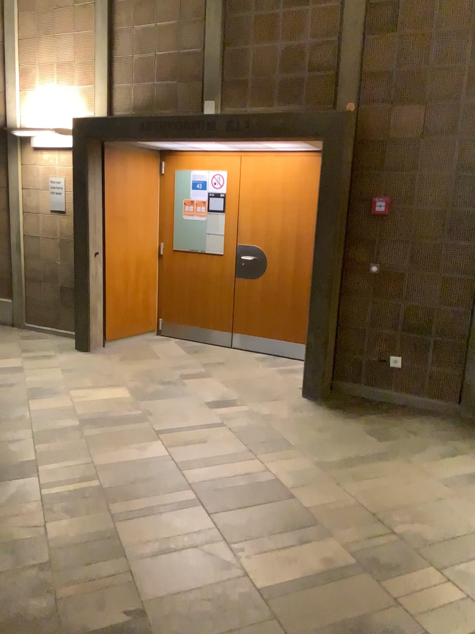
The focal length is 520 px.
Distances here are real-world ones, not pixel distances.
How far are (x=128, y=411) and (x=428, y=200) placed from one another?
2.76 metres

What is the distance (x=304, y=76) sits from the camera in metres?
4.28

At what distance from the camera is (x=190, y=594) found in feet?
6.77

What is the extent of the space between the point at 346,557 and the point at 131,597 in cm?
95

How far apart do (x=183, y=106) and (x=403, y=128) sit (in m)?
1.99

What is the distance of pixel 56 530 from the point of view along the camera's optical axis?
241 cm

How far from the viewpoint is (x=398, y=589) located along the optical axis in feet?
7.10

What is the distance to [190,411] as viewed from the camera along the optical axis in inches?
155

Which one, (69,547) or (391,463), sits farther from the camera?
(391,463)

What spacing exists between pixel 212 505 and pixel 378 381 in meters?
2.21

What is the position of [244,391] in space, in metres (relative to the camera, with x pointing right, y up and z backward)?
(0.07, -0.69, -4.45)

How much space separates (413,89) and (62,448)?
3540 millimetres

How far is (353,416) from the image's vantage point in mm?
4016

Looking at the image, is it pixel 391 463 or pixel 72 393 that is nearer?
pixel 391 463

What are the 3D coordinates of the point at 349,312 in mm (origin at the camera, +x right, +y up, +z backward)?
(951, -17, -4445)

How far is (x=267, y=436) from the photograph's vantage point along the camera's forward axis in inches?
140

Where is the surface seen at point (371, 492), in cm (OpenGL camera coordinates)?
(74, -101, -290)

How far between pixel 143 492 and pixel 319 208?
2.48 meters

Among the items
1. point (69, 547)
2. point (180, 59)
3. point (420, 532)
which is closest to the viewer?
point (69, 547)

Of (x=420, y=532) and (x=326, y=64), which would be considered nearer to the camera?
(x=420, y=532)

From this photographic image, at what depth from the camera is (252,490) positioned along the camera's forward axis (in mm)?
2855

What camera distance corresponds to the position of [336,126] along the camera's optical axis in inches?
157

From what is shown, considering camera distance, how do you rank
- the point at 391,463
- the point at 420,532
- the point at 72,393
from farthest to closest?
the point at 72,393, the point at 391,463, the point at 420,532
